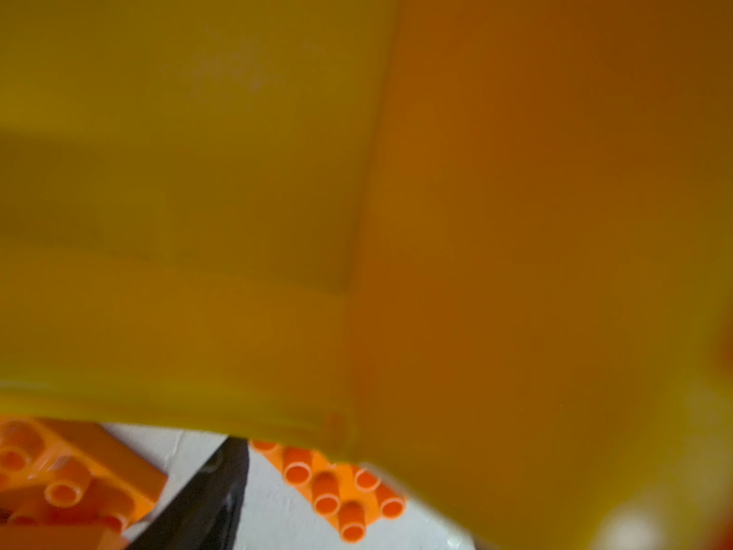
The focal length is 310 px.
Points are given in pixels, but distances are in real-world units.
Prompt: What distance is there between pixel column 124, row 433 and pixel column 35, row 492?
Response: 2.5 centimeters

Prompt: What distance is there between pixel column 272, row 510 and pixel column 240, row 528?
Response: 1.4 centimeters

Prompt: What distance is there between pixel column 212, row 514 and pixel column 498, row 485?
Response: 6.0 centimeters

Prompt: Tell me how far into the scene pixel column 212, row 514 sits, measured from the camera.
Response: 6.7 centimeters

